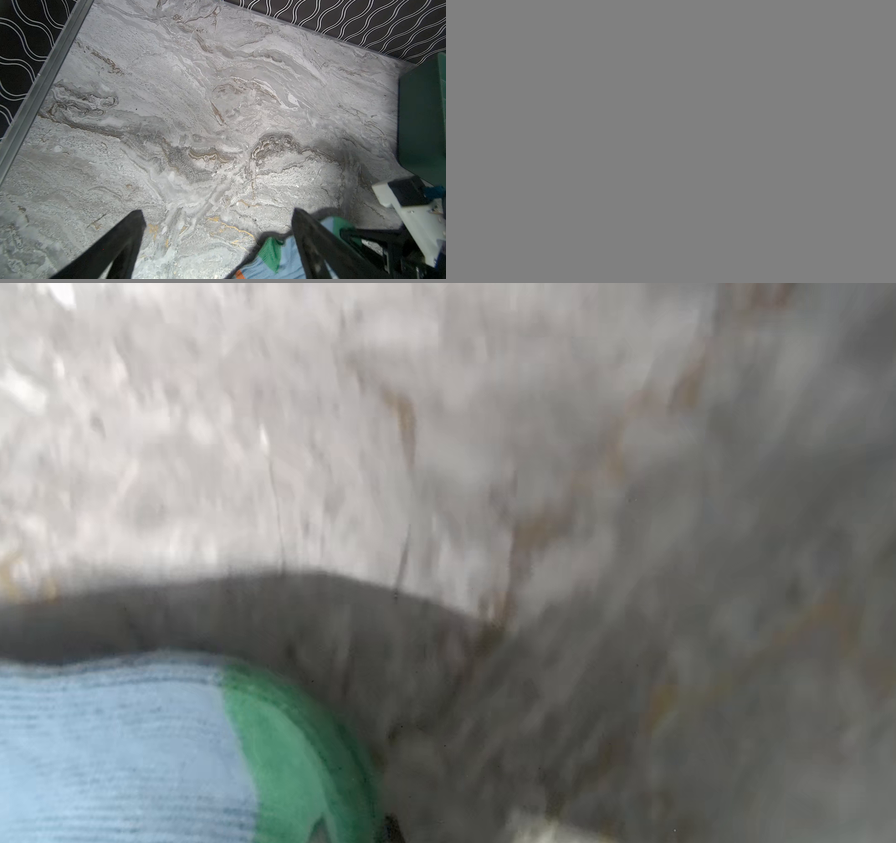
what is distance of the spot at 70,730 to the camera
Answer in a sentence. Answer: Its depth is about 10.1 centimetres.
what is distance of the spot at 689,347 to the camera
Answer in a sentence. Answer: Its depth is about 9.1 centimetres.
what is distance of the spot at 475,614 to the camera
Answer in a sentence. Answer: Its depth is about 10.1 centimetres.
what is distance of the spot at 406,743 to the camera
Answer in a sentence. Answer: Its depth is about 10.6 centimetres.
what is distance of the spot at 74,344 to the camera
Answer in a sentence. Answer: Its depth is about 9.3 centimetres.
